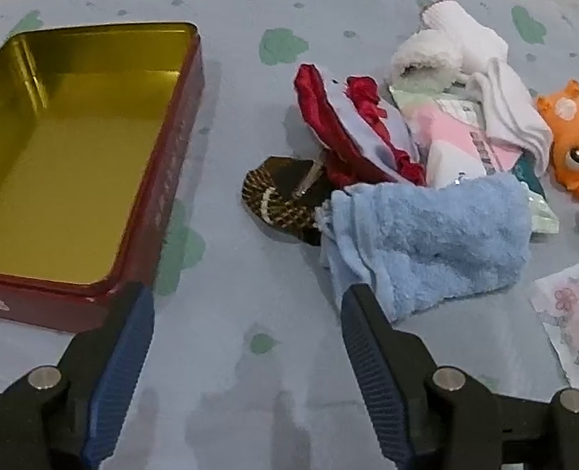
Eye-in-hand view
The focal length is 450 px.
Check whether the camera can see an empty gold-lined red tin. True or false? -> true
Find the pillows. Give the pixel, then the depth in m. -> I don't see the pillows anywhere in the frame.
How much distance separates the camera from the surface at x=555, y=103 in m? -> about 0.285 m
whether the surface at x=352, y=400 is farther from the viewer than the surface at x=318, y=174
True or false? -> false
